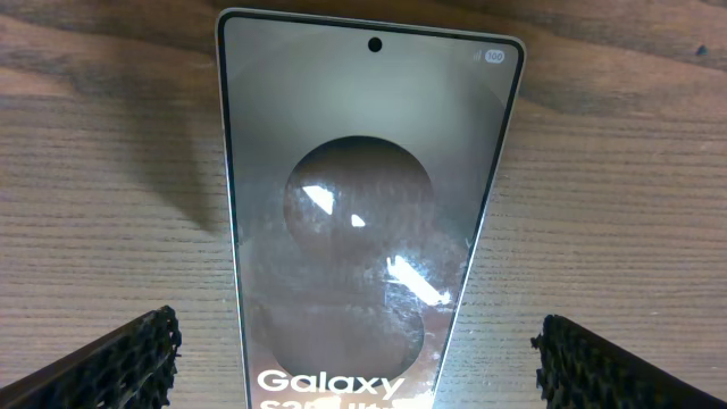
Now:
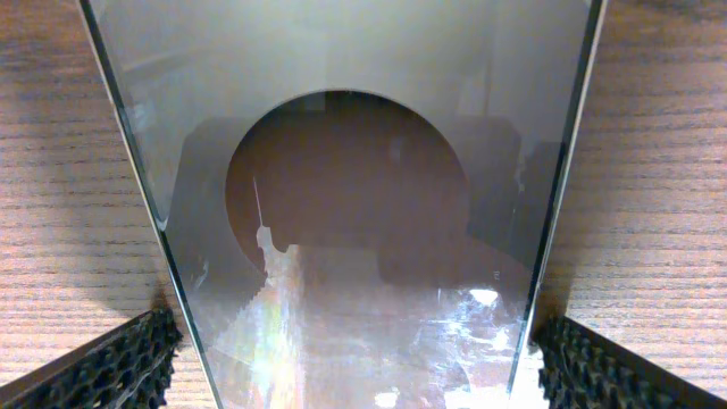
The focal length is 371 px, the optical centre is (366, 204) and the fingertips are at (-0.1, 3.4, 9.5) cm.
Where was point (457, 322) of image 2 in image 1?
[420, 283]
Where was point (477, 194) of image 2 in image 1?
[436, 202]
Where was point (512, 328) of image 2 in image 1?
[454, 289]
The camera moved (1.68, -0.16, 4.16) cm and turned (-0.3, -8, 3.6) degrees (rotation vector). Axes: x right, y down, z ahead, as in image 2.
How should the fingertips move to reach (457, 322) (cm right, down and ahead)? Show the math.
Same point in image 1: (420, 283)
Lens distortion: small
With the camera's turn undone = (420, 283) rotated by (0.3, 8, -3.6) degrees = (479, 278)
Shift in y = 278 - 322 = -44 px
Pixels from centre = 278 - 204 = 74 px
Depth = (focal length × move down - pixels from centre × move ahead) / shift = (371 × (-0.16) - 74 × 4.16) / (-44) = (-59.36 - 307.84) / (-44) = -367.2 / (-44) = 8.3 cm
Right of the camera = (x - centre x) × depth / focal length = (457 - 366) × 8.3 / 371 = 2.0 cm
Down from the camera = (y - centre y) × depth / focal length = (322 - 204) × 8.3 / 371 = 2.6 cm
Offset = (right, down, depth) - fingertips = (2.0, 2.6, 8.3) - (-0.1, 3.4, 9.5) = (2.1, -0.8, -1.2) cm
Is that point where the fingertips would close? maybe
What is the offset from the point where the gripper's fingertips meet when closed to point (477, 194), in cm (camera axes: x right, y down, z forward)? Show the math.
Same point in image 1: (436, 202)
Lens distortion: small
With the camera's turn undone = (436, 202) rotated by (0.3, 8, -3.6) degrees = (491, 194)
Shift in x = 491 - 477 = 14 px
Pixels from centre = 491 - 366 = 125 px
Depth = (focal length × move right - pixels from centre × move ahead) / shift = (371 × 1.68 - 125 × 4.16) / 14 = (623.28 - 520) / 14 = 103.28 / 14 = 7.4 cm
Right of the camera = (x - centre x) × depth / focal length = (477 - 366) × 7.4 / 371 = 2.2 cm
Down from the camera = (y - centre y) × depth / focal length = (194 - 204) × 7.4 / 371 = -0.2 cm
Offset = (right, down, depth) - fingertips = (2.2, -0.2, 7.4) - (-0.1, 3.4, 9.5) = (2.3, -3.6, -2.1) cm
Is that point where the fingertips would close? no
